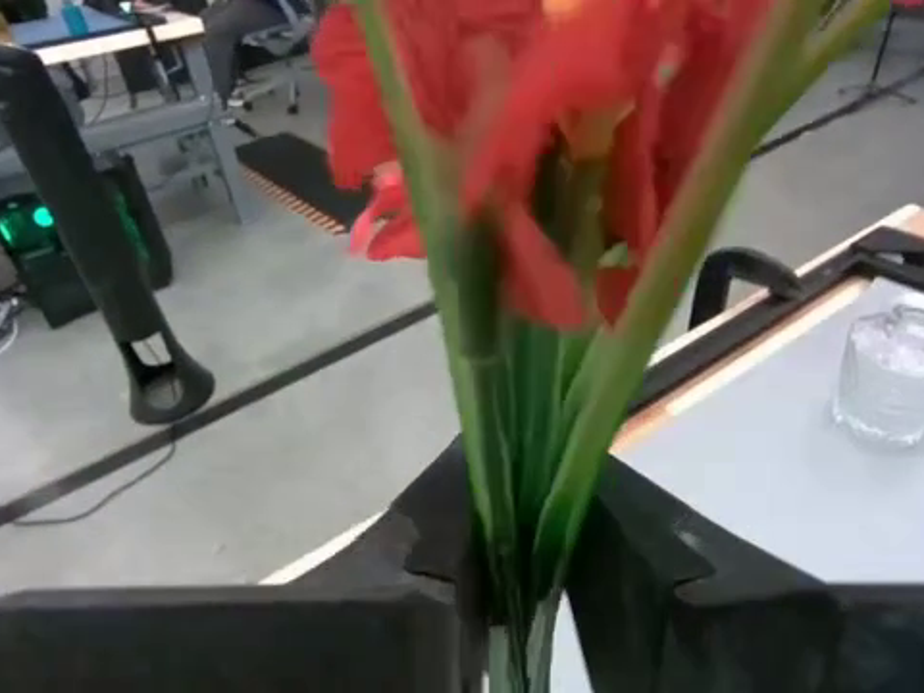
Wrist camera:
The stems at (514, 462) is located 3.1 centimeters from the end effector's fingertips.
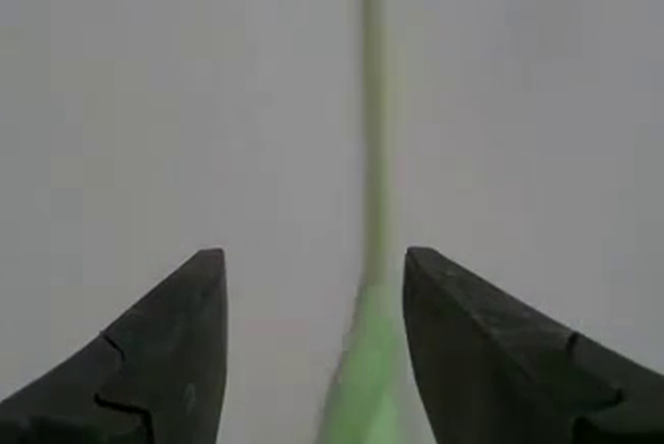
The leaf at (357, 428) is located 14.9 centimeters from the end effector's fingertips.
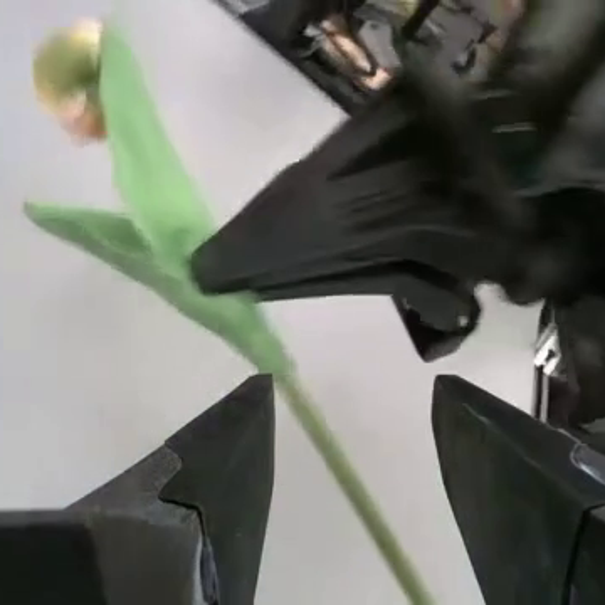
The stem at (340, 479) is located 19.5 centimeters from the end effector's fingertips.
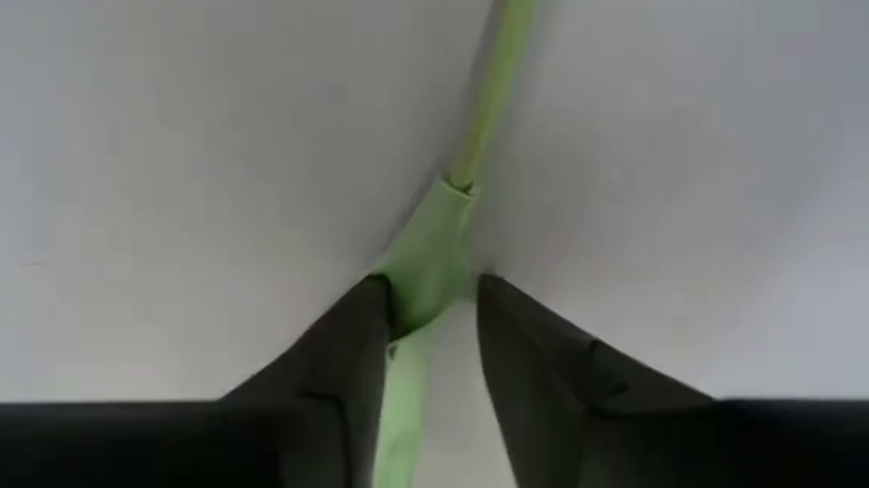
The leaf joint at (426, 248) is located 1.7 centimeters from the end effector's fingertips.
